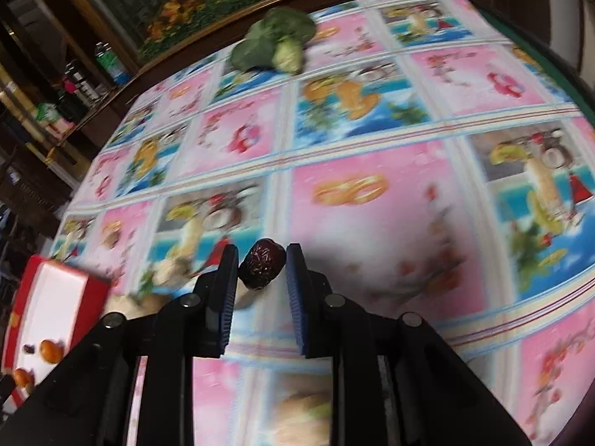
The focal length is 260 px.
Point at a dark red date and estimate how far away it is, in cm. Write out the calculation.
Pixel: (262, 266)
Endpoints: (246, 255), (277, 275)
Size in pixels = √((277 − 246)² + (275 − 255)²) = 37 px
Real size ≈ 1.8 cm
Distance from the camera = focal length × real size / size in pixels = 260 × 1.8 / 37 = 12.6 cm
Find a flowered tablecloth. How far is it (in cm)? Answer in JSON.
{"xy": [367, 206], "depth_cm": 15.8}
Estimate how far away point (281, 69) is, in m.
0.31
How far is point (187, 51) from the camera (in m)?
1.13
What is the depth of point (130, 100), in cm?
132.1
